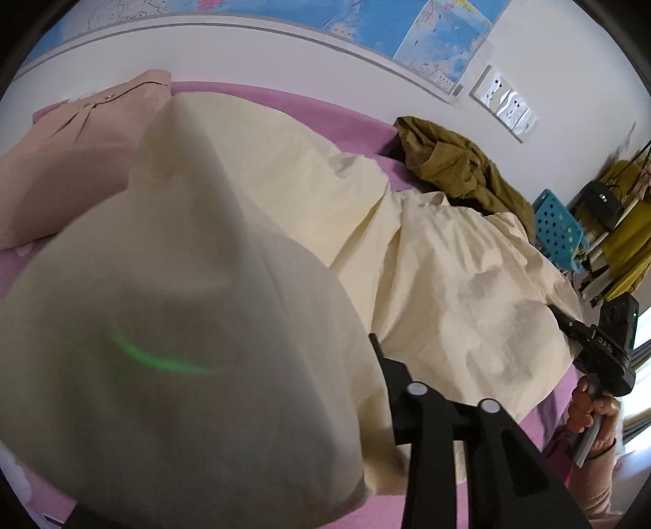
Could you tell me how far apart pixel (524, 175) and the tape measure seen at (171, 437) really are? It may not be in the frame, in which case answer 'absent'.

absent

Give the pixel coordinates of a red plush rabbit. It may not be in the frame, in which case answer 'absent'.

absent

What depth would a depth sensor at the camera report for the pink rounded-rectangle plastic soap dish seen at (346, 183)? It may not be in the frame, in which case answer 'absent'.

absent

Pixel (395, 84) — depth?

304 mm

Can you see an olive garment? Answer yes or no.

Yes

